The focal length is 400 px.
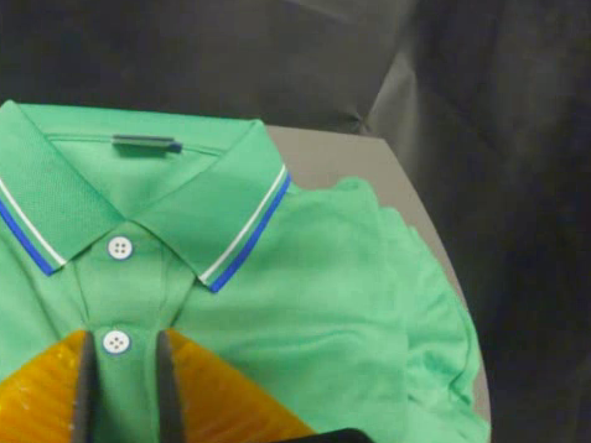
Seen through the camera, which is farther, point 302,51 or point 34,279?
point 302,51

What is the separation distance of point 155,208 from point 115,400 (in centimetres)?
8.0

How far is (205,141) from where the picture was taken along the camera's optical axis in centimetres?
17.3

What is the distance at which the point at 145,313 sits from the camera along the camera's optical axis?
4.92 inches

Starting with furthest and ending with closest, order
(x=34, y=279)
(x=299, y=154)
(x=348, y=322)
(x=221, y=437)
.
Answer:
(x=299, y=154) → (x=348, y=322) → (x=34, y=279) → (x=221, y=437)

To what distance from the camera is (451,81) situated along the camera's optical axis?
0.499 meters

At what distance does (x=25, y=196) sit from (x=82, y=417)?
0.324ft

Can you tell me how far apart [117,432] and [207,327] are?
0.052 metres

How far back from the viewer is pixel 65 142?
14.4 cm

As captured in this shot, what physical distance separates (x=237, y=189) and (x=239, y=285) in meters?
0.045

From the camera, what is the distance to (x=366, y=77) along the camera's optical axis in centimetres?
58.2

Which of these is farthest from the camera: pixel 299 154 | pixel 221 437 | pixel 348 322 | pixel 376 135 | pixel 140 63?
pixel 376 135

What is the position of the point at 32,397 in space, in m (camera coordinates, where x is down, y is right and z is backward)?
(0.055, -0.060, -0.076)

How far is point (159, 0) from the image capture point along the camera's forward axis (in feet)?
1.468

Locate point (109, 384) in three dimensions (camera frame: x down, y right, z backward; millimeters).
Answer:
(60, -52, -105)

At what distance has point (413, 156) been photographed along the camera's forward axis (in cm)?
59.8

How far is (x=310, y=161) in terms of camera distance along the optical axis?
0.249 m

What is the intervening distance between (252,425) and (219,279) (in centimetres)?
7.0

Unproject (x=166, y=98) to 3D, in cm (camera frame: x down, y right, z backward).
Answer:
(-22.6, -19.6, -58.3)

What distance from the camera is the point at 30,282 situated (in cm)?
11.5

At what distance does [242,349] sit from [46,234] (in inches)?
3.33

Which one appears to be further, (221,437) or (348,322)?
(348,322)

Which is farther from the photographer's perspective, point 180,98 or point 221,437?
point 180,98
